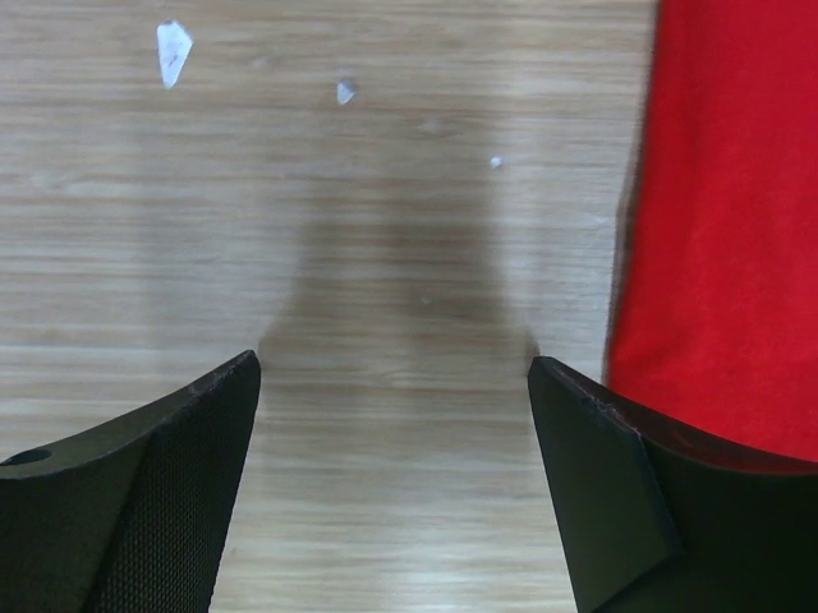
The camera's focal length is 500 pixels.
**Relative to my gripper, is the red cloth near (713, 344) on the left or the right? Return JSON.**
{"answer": "right"}

